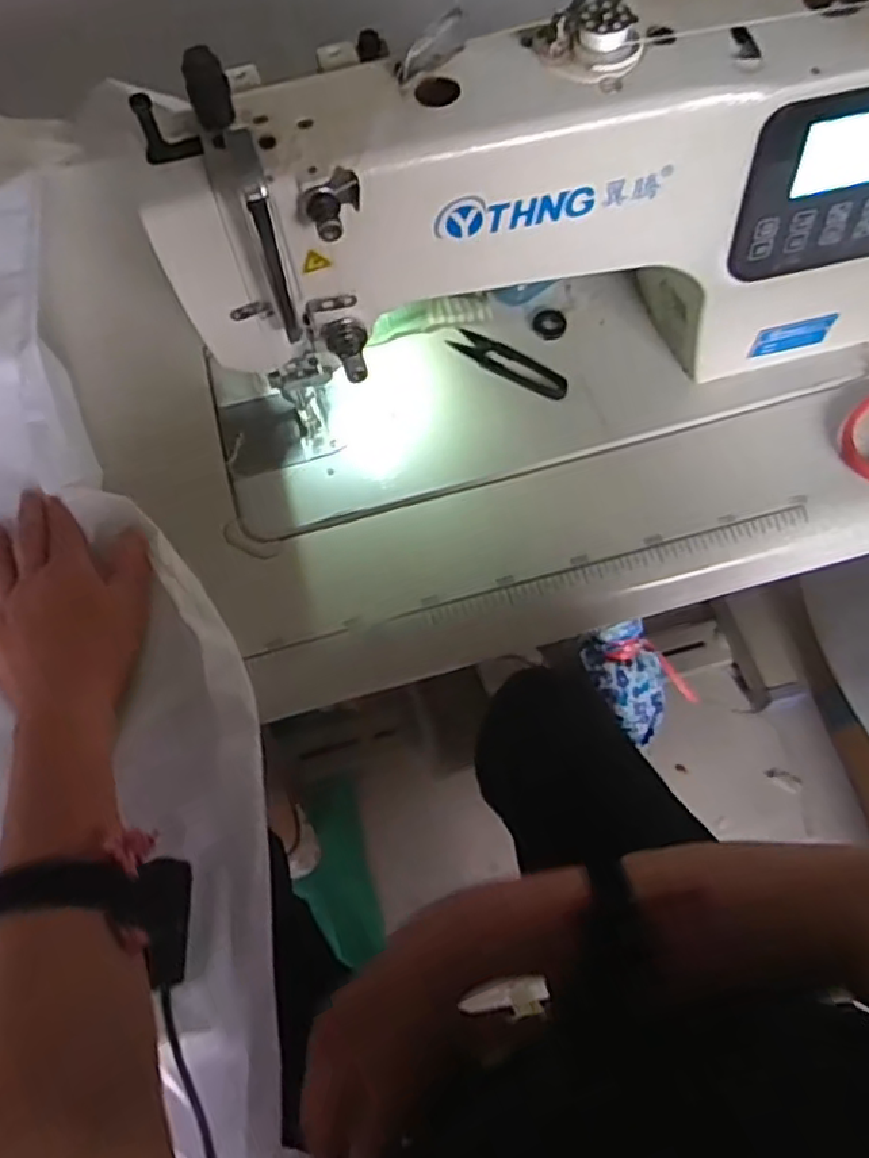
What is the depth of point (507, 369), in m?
0.59
